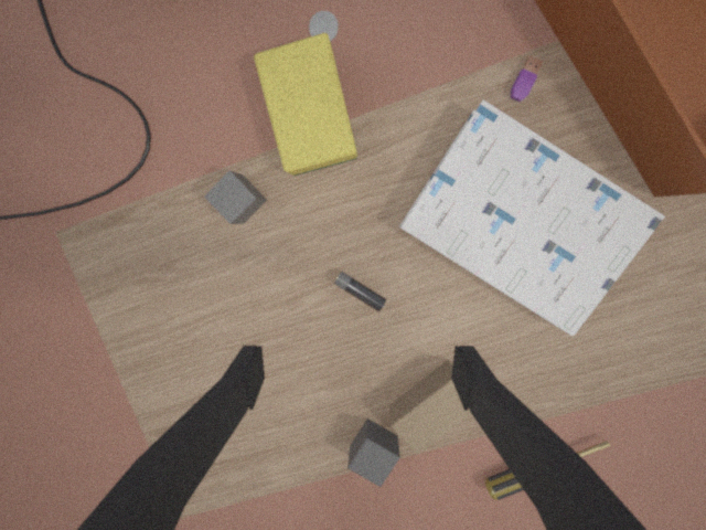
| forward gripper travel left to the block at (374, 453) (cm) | 9.2 |
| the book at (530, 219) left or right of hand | right |
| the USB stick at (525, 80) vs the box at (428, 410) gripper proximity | box |
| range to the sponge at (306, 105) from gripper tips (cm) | 21.3 |
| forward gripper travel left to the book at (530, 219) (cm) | 13.5 |
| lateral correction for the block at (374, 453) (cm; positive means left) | -1.6 |
